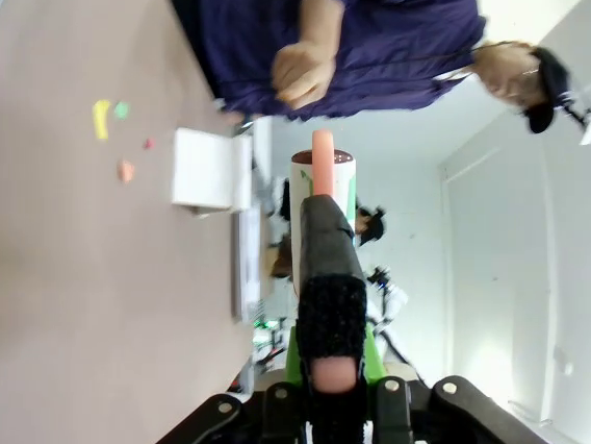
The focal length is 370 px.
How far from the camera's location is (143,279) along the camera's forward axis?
1.242 ft

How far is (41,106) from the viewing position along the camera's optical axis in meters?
0.20

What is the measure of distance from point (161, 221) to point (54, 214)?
0.702 feet

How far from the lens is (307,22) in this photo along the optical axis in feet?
1.98

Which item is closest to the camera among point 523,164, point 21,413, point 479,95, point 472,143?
point 21,413

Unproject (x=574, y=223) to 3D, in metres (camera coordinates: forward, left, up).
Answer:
(2.110, -1.935, 0.025)

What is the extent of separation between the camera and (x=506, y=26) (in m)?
2.33

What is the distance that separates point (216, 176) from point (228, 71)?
360 mm

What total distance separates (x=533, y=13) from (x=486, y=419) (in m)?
3.12

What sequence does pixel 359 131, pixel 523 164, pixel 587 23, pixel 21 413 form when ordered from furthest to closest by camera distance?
pixel 359 131
pixel 523 164
pixel 587 23
pixel 21 413

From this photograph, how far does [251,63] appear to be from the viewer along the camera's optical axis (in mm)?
749

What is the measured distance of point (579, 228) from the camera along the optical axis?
206.3 centimetres

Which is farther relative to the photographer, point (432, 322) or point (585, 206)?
point (432, 322)

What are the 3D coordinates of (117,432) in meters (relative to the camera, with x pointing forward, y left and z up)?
(0.280, 0.167, -0.187)

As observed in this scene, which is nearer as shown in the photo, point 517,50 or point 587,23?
point 517,50

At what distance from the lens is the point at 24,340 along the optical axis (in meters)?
0.18

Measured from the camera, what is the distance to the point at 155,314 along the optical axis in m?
0.41

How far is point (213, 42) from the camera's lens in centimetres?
71.9

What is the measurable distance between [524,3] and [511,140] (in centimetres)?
134.7

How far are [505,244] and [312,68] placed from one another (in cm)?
322.8

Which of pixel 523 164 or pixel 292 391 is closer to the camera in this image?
pixel 292 391

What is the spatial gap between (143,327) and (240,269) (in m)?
0.55

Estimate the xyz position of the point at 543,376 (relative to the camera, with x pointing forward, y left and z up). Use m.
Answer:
(2.231, -1.873, -1.143)
